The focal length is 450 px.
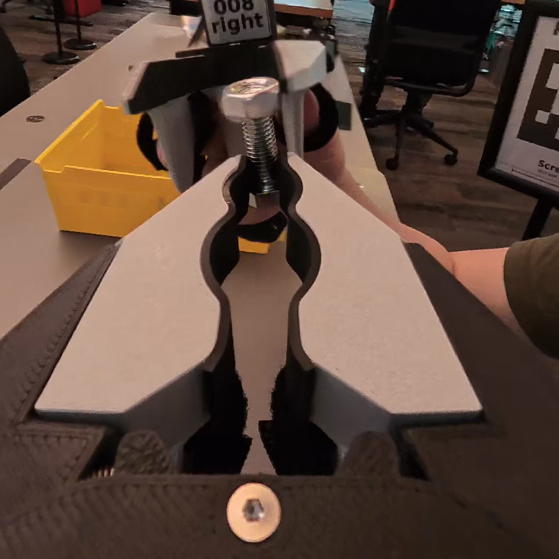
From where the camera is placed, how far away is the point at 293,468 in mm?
371

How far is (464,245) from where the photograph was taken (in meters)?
1.915

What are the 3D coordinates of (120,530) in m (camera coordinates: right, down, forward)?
(-0.017, 0.026, 0.054)

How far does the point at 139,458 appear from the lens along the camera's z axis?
6.3 cm

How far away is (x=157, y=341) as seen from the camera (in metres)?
0.077

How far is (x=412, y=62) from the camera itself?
2067mm

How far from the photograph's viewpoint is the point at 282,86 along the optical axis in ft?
0.435

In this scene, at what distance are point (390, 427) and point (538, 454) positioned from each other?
0.74 inches

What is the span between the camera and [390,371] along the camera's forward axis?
74 millimetres

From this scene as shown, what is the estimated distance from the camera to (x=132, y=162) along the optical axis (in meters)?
0.691

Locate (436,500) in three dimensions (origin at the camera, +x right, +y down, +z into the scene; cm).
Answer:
(1.8, 2.4, 5.7)

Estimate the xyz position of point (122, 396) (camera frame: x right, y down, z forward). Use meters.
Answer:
(-0.023, 0.016, 0.070)

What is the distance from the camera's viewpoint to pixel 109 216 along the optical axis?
539 millimetres
